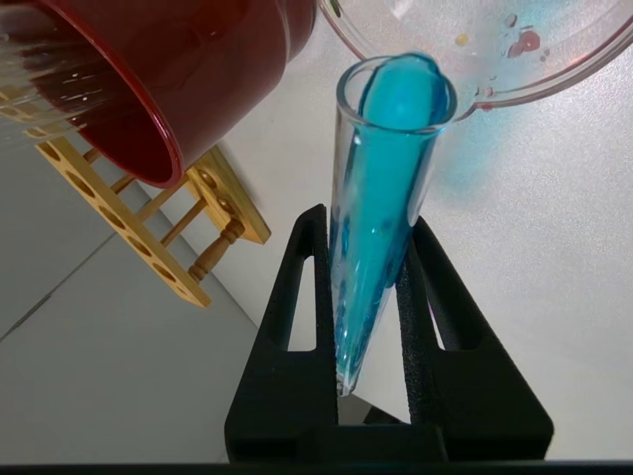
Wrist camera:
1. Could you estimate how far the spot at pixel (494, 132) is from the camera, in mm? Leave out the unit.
170
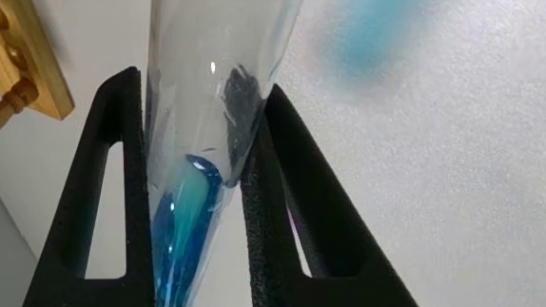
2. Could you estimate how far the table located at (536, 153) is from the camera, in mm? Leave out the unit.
207
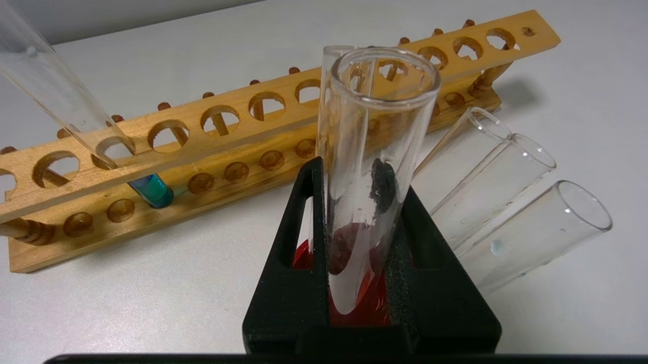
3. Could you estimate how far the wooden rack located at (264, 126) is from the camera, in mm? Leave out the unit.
191
